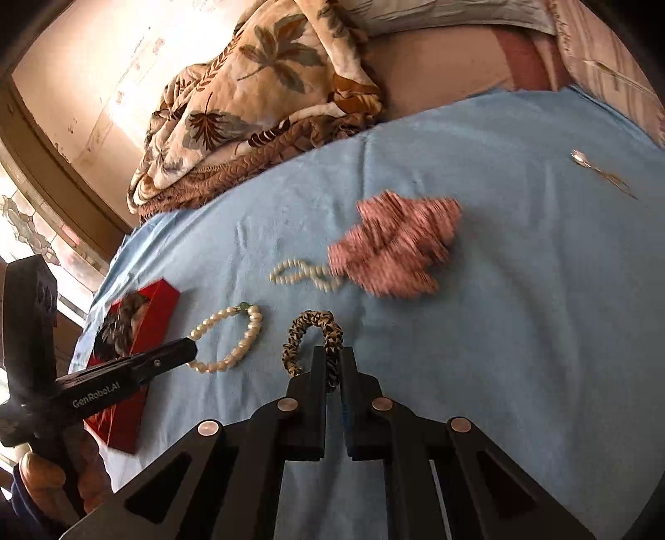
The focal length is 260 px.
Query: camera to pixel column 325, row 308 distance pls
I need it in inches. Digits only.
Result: 7.1
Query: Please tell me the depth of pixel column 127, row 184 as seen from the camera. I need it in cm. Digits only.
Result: 86.2
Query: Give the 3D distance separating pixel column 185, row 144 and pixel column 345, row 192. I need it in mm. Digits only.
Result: 359
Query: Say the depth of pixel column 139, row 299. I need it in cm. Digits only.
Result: 27.9
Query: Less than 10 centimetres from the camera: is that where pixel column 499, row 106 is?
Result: No.
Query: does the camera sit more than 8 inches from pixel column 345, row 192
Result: Yes.
